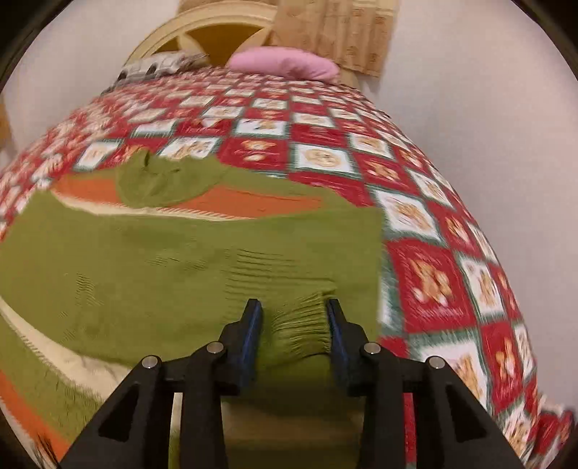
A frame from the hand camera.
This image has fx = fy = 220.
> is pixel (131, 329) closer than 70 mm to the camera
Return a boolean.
false
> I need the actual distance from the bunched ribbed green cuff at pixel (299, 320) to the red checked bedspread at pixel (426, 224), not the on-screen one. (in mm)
195
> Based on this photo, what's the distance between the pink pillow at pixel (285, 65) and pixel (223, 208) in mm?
1019
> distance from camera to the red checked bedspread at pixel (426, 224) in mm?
220
